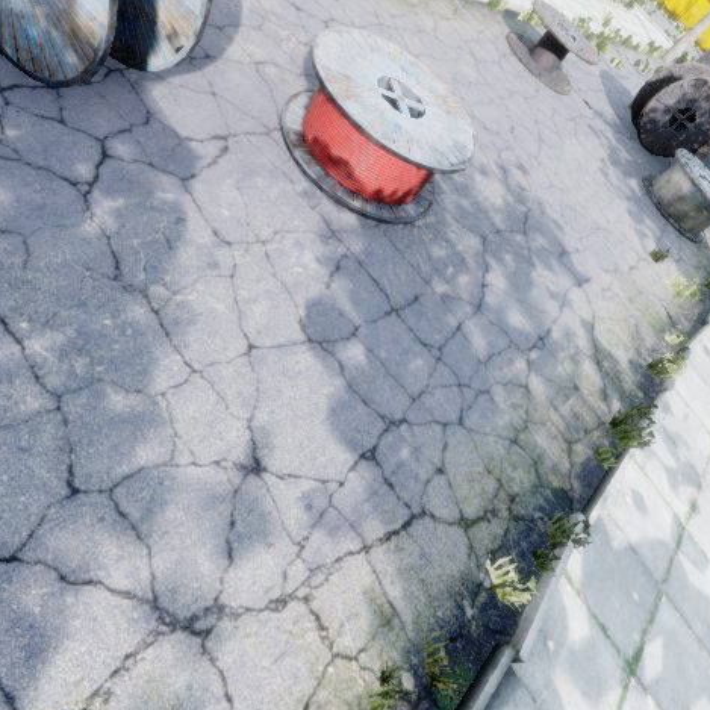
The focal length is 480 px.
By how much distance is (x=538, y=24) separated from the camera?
12396 millimetres

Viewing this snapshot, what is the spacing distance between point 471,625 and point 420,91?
5.24m

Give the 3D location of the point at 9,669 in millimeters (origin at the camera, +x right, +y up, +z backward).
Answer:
(-1581, -1434, -2479)

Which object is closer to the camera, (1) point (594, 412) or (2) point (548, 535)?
(2) point (548, 535)

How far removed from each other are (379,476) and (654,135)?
1288 cm

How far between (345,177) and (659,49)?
2399 cm

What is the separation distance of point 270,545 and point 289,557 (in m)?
0.15

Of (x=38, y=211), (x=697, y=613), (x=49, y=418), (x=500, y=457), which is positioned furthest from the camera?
(x=697, y=613)

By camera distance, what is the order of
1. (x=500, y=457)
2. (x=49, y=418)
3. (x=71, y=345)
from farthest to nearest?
(x=500, y=457)
(x=71, y=345)
(x=49, y=418)

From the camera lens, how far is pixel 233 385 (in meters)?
3.61

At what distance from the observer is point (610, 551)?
470 cm

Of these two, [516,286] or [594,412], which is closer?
[594,412]

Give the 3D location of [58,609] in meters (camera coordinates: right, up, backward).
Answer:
(-1.47, -1.25, -2.65)

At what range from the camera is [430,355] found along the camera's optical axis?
471 cm

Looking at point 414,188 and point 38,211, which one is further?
point 414,188

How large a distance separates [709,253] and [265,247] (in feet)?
36.4

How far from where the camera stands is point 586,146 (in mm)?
9896

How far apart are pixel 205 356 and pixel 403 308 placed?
2053mm

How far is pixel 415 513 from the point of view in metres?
3.86

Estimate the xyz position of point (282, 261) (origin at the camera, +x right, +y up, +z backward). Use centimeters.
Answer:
(-64, 86, -435)

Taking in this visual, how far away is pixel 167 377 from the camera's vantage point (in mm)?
3405

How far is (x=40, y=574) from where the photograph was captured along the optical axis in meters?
2.67

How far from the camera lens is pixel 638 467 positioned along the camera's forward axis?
5.52 metres
